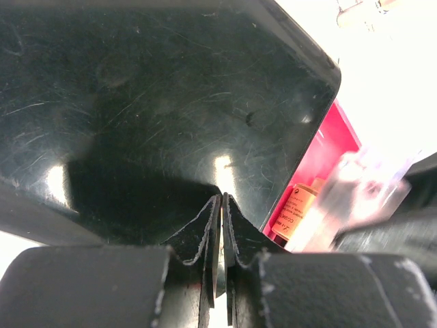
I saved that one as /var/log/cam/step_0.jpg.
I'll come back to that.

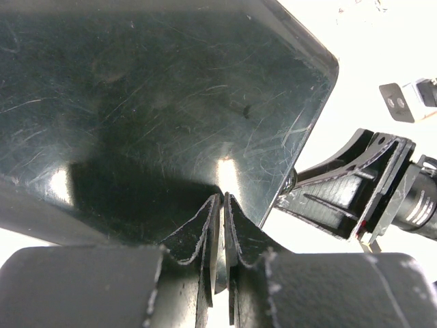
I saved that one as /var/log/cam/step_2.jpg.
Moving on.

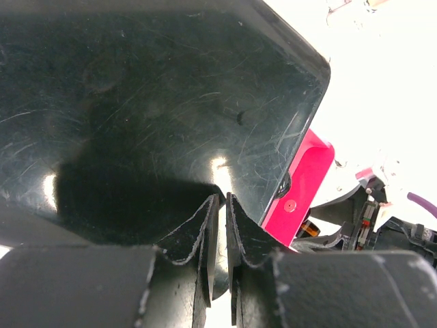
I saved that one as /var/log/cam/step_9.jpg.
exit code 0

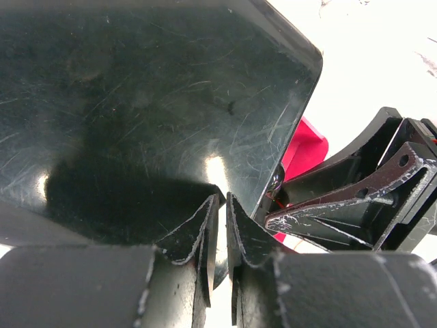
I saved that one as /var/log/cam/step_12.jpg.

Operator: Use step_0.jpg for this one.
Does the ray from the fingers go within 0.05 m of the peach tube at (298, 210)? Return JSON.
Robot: {"value": false}
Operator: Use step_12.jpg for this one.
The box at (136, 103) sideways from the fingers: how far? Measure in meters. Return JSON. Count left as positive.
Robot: {"left_m": 0.042}
